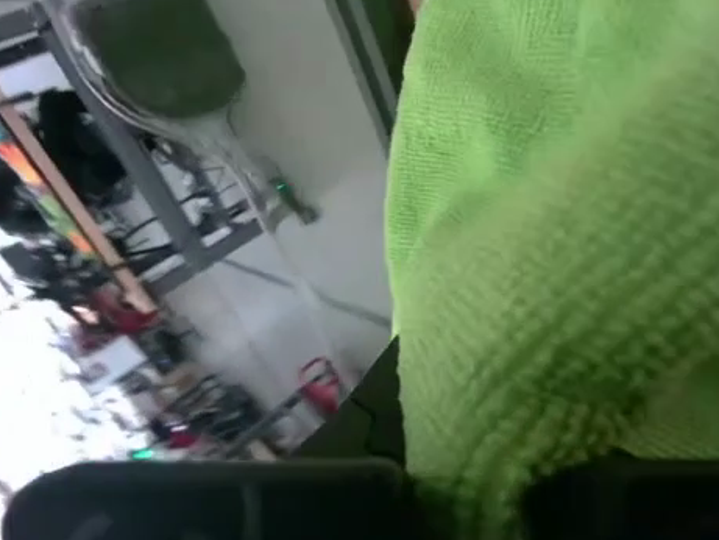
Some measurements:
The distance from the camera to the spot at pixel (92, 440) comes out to 4.6m.
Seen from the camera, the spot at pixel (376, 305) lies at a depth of 2.4m.
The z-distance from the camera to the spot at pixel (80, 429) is 4.5m.
